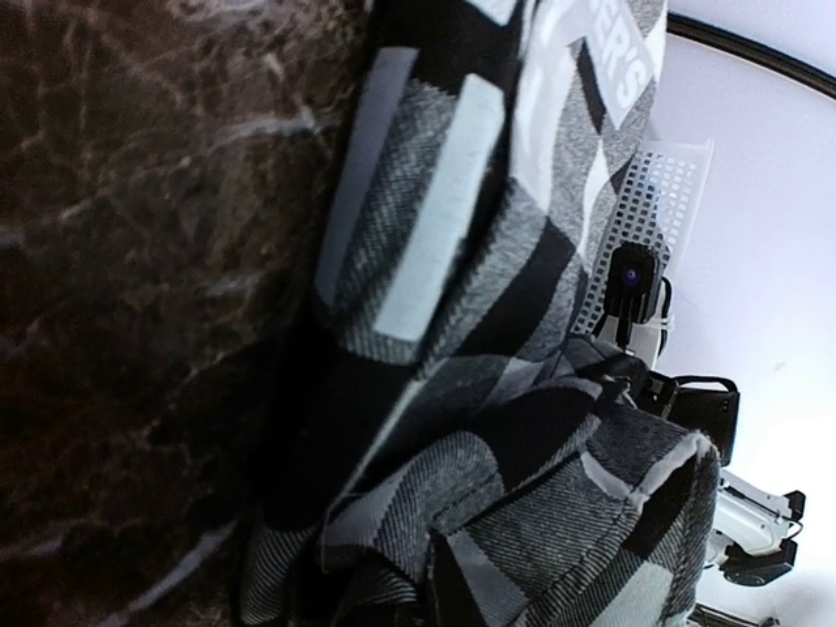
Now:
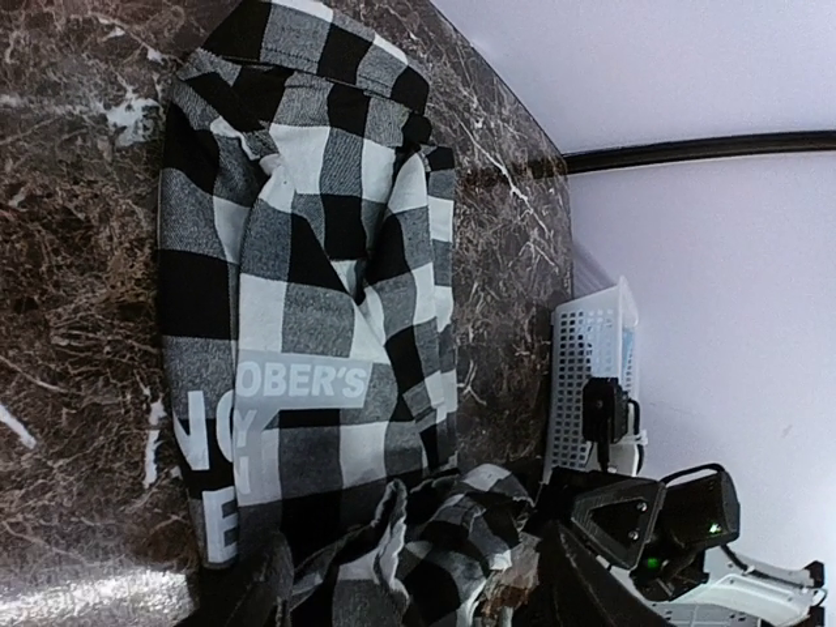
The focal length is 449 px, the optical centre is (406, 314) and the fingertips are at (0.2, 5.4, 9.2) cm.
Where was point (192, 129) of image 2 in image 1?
out of view
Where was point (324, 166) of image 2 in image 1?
out of view
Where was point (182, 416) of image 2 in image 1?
out of view
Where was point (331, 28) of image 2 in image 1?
out of view
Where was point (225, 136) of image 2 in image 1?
out of view
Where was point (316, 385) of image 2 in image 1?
[609, 47]
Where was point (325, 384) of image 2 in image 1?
[614, 56]
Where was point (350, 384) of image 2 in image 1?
[627, 82]
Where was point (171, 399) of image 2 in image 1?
out of view
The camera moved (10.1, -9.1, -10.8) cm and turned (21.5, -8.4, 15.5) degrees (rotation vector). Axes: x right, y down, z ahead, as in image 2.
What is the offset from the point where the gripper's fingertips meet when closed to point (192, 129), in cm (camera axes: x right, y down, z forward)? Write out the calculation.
Same point in image 1: out of view, so can't triangulate
Estimated depth ≈ 16.9 cm
Right of the camera ≈ -9.3 cm
Down from the camera ≈ -8.1 cm
Offset = (right, down, depth) - fingertips = (-9.3, -8.1, 16.9) - (0.2, 5.4, 9.2) = (-9.5, -13.5, 7.7) cm
Between the fingers? no
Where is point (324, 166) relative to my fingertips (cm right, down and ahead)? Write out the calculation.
Same point in image 1: out of view, so can't triangulate
Estimated depth ≈ 24.4 cm
Right of the camera ≈ -4.7 cm
Down from the camera ≈ -8.5 cm
Offset = (right, down, depth) - fingertips = (-4.7, -8.5, 24.4) - (0.2, 5.4, 9.2) = (-4.9, -13.9, 15.2) cm
Between the fingers? no
